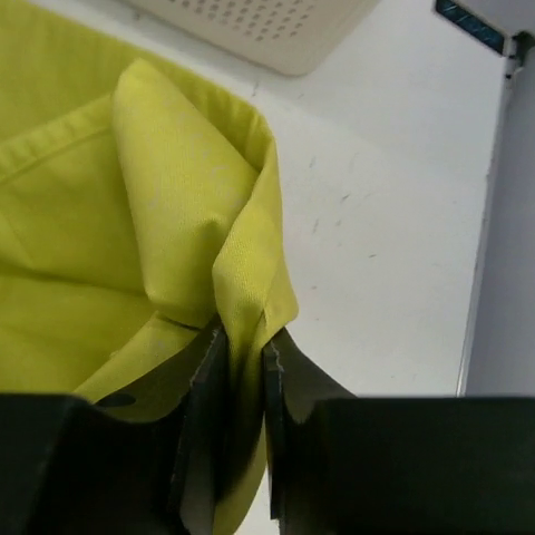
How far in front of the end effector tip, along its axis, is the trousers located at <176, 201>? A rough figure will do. 3 cm
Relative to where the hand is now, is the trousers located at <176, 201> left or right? left
